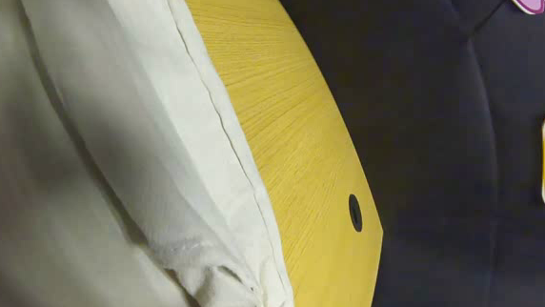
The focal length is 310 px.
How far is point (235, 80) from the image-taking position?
0.829 ft

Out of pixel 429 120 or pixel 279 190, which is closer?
pixel 279 190

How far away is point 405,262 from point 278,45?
579 millimetres

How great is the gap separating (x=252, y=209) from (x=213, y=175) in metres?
0.042

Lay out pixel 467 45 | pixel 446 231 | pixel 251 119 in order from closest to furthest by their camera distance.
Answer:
pixel 251 119, pixel 467 45, pixel 446 231

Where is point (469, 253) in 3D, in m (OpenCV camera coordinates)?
(0.444, 0.224, 0.542)

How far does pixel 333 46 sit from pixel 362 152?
23.9cm

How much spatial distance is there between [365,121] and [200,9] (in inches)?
16.13

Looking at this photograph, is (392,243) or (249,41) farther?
(392,243)

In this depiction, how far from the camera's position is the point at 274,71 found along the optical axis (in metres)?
0.343

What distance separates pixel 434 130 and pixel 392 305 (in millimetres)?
444

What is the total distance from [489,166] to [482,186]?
5.4 cm

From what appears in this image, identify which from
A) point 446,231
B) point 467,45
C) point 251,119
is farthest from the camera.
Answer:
point 446,231

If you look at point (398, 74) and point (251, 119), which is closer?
point (251, 119)

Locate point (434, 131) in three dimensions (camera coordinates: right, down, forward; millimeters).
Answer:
(318, -59, 540)

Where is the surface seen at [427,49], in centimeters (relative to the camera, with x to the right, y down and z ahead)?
(27.6, -21.6, 46.6)

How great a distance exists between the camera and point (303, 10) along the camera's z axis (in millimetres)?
495

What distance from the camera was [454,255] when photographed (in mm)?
560

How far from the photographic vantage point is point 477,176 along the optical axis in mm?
537

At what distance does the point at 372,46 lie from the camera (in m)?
0.506

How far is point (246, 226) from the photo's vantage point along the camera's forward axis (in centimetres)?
18.2

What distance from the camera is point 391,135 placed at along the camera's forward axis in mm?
576

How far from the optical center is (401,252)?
0.637m
